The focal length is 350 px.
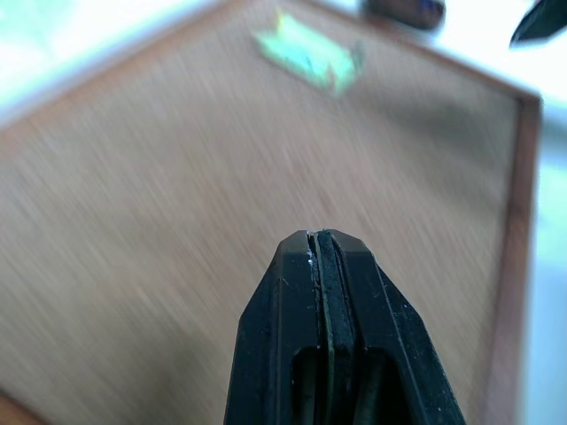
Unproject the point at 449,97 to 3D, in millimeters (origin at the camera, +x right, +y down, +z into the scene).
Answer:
(140, -98, 293)

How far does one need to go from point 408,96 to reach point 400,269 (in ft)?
0.534

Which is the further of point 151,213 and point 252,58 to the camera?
point 252,58

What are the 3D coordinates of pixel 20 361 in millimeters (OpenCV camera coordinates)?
(-100, 56, 130)

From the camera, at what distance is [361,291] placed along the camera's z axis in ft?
0.216

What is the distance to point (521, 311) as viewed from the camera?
0.183 metres

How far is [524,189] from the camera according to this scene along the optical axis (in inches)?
9.47

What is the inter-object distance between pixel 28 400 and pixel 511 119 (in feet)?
1.178

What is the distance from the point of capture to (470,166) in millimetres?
245

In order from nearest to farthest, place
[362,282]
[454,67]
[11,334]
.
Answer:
[362,282]
[11,334]
[454,67]

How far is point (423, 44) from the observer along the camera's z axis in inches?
13.51

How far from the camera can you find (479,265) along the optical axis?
195 millimetres

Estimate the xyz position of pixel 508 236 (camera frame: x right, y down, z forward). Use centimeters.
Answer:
(13.8, 1.4, 21.2)

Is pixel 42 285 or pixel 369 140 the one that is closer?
pixel 42 285

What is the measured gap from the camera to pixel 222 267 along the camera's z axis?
168mm

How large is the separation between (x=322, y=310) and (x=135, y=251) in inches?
5.00

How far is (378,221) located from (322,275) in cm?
14.0

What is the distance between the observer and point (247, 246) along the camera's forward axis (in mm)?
177

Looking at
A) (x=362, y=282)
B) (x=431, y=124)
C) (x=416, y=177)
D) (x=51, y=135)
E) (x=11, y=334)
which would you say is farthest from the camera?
(x=431, y=124)

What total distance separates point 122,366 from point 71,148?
4.97 inches

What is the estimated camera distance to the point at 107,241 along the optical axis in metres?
0.165

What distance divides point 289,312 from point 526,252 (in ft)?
0.679

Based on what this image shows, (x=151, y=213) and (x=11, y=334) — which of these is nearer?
(x=11, y=334)
